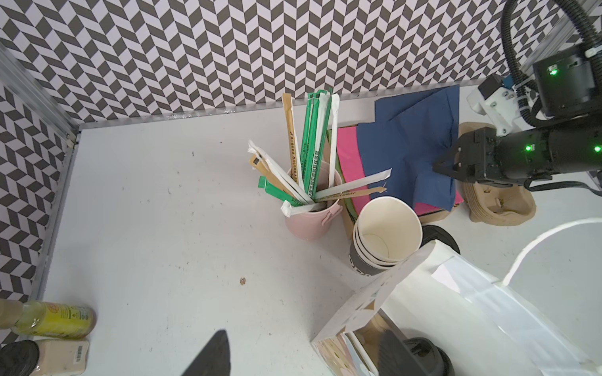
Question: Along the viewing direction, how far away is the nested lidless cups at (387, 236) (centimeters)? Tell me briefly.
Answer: 43.0 cm, roughly.

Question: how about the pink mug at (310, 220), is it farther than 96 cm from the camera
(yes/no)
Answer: No

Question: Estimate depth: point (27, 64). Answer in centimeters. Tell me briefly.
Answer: About 47.5 cm.

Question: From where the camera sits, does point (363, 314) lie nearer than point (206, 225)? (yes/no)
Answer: Yes

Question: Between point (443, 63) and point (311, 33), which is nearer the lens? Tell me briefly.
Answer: Pretty sure it's point (311, 33).

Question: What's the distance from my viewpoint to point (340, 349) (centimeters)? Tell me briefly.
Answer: Maybe 23.5 cm.

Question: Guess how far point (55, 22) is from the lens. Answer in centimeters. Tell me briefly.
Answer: The camera is 43.4 cm from point (55, 22).

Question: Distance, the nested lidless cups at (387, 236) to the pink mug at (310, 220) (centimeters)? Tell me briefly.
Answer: It comes to 12.3 cm.

